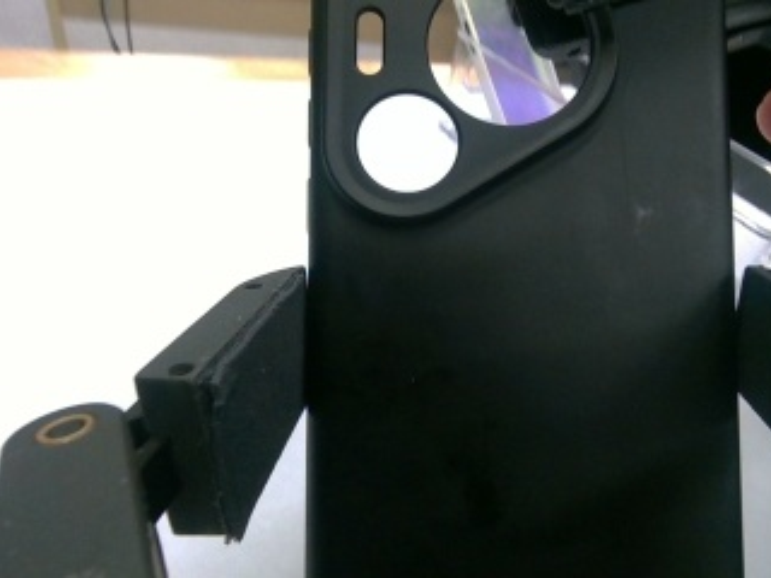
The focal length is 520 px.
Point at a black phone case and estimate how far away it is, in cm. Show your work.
Pixel: (521, 379)
Edges: (309, 289), (731, 289)
Apparent size = 731 - 309 = 422 px
True size ~ 7.5 cm
Distance = focal length * true size / apparent size = 520 * 7.5 / 422 = 9.2 cm
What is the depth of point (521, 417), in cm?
8.8
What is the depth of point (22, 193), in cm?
23.7
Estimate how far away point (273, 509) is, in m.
0.16
